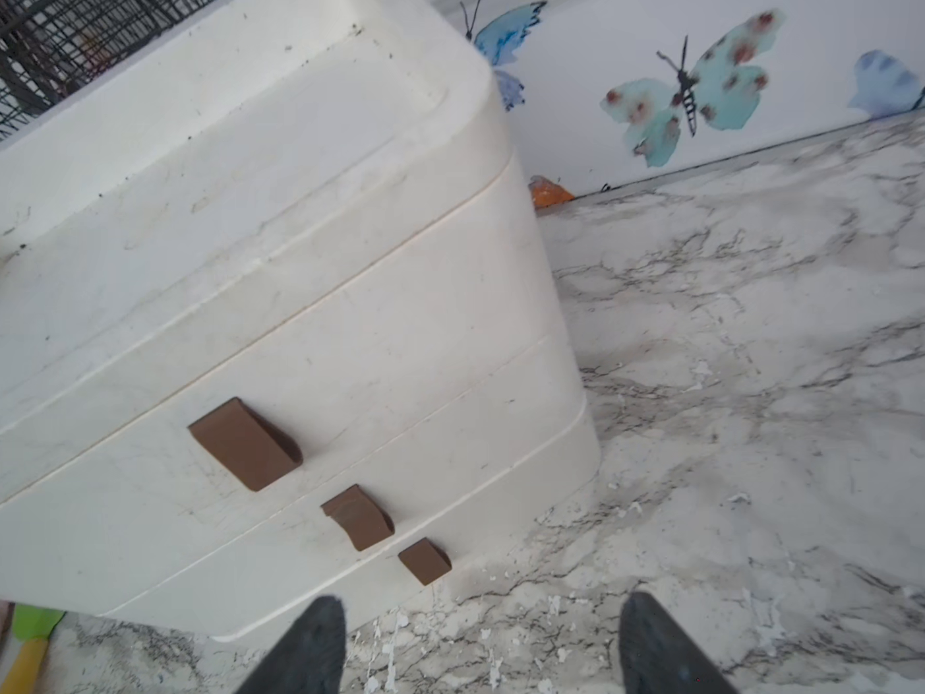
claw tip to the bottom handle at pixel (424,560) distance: 19.0 cm.
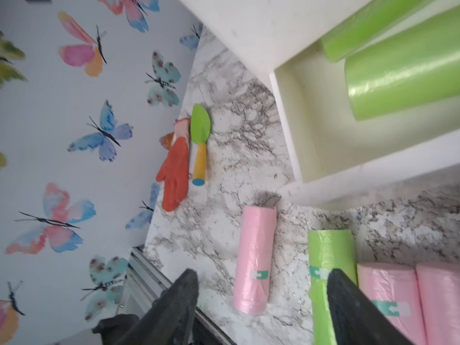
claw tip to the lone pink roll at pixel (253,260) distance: 17.8 cm.
